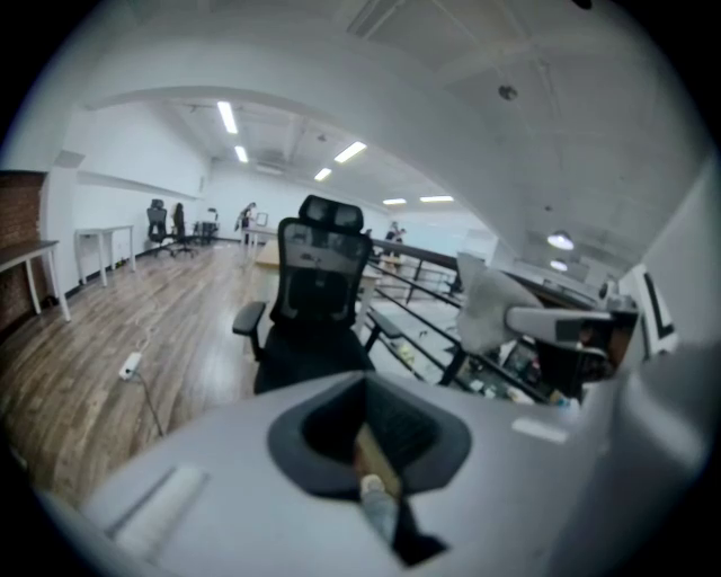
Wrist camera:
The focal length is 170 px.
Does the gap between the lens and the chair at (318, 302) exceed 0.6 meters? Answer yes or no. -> Yes
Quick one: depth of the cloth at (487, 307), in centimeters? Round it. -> Around 16 centimeters
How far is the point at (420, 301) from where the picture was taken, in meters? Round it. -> Around 3.32 meters
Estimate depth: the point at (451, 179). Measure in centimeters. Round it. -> Around 214 centimeters
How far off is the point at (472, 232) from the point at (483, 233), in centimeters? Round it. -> Around 36 centimeters
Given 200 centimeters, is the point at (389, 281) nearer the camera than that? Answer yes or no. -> No
